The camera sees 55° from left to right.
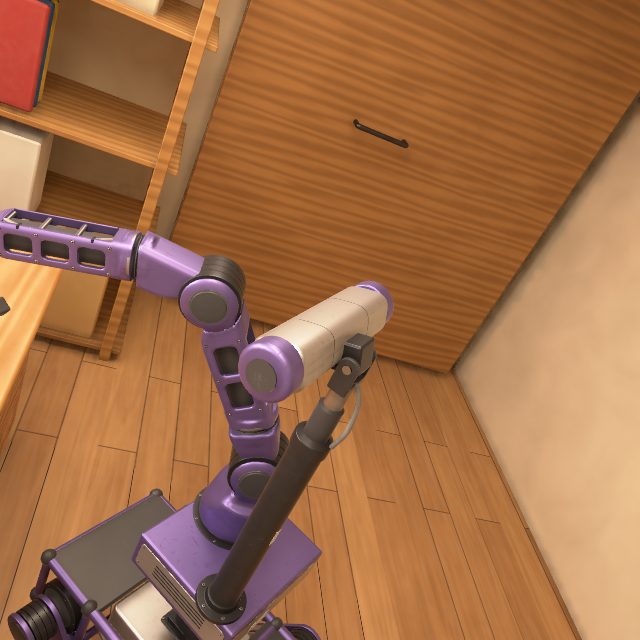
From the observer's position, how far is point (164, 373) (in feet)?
8.886

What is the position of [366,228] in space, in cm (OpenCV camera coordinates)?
(23.5, -46.2, 308.1)

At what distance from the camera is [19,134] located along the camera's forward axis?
2.099 metres

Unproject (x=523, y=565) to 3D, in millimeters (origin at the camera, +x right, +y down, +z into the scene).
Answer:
(889, 1073, 2667)

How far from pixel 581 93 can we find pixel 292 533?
251.4cm

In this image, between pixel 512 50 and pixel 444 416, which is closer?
pixel 512 50

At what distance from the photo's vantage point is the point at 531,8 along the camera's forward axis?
2.581 metres

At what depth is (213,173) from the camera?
2821 millimetres

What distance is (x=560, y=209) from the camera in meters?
3.294

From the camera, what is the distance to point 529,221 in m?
3.174

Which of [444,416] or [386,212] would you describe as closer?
[386,212]

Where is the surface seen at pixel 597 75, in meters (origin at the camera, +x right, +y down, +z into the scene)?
(1.264, -1.113, 2.779)

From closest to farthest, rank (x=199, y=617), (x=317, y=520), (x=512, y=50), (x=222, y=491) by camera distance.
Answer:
(x=199, y=617)
(x=222, y=491)
(x=317, y=520)
(x=512, y=50)

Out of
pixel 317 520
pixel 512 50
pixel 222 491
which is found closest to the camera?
pixel 222 491

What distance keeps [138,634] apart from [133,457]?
40.52 inches

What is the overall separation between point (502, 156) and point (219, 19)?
4.736 ft

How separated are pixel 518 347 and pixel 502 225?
0.673m

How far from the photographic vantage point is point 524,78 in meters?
2.746

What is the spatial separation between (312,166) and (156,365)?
116.3 centimetres

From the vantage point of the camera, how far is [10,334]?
4.527 ft

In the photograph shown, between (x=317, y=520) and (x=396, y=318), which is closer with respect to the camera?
(x=317, y=520)

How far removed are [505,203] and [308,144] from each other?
105.9 centimetres

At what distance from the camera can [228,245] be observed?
9.975ft
